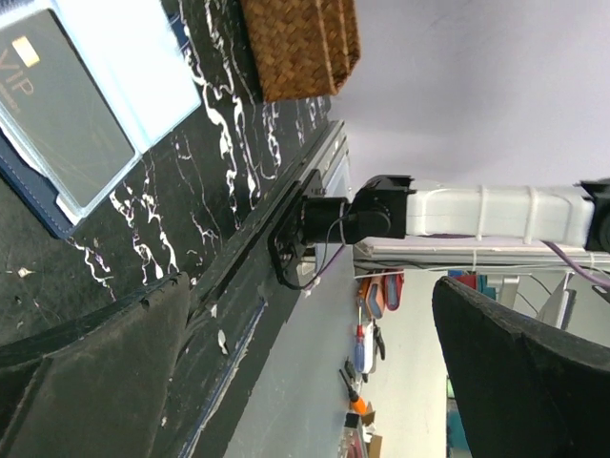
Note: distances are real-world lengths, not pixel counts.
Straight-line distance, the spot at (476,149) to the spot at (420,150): 10 centimetres.
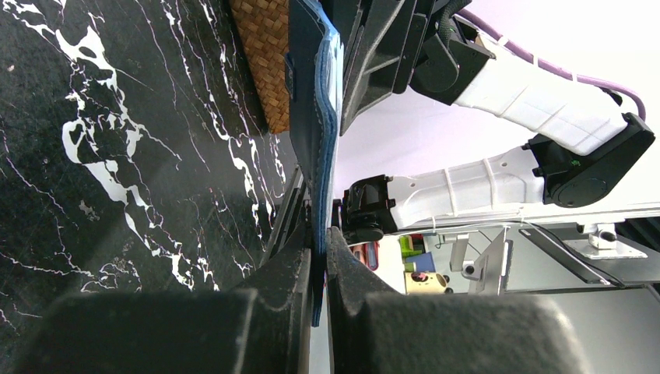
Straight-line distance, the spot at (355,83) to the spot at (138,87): 14 centimetres.
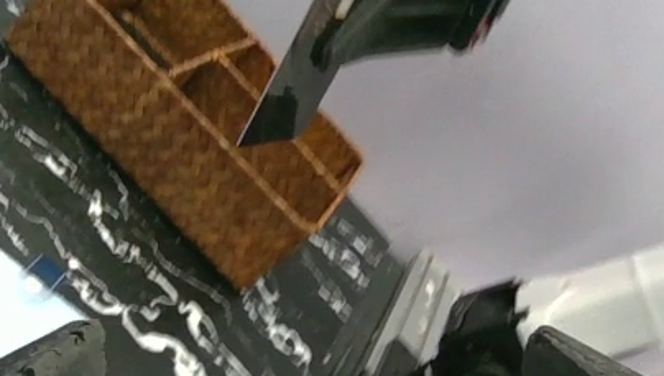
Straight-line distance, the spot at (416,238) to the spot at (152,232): 39 centimetres.
